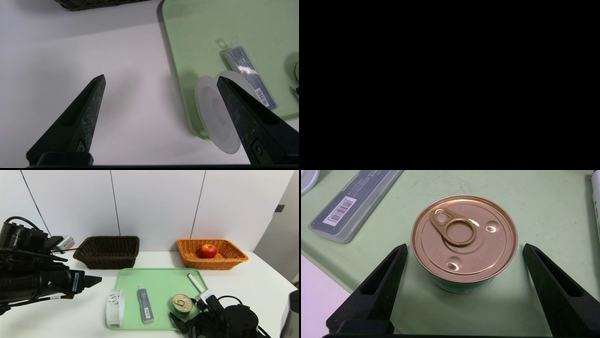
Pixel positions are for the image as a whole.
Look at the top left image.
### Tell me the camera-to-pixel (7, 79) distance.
It's about 24.8 centimeters away.

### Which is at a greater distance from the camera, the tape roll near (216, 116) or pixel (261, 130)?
I'd go with the tape roll near (216, 116).

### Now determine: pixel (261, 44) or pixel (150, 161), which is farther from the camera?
The more distant is pixel (261, 44).

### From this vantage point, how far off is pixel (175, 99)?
I'd say 26.0 centimeters.

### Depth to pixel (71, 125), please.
Looks like 7.2 centimeters.

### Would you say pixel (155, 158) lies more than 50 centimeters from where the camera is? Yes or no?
no

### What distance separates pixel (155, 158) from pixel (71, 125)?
~20.3 centimeters

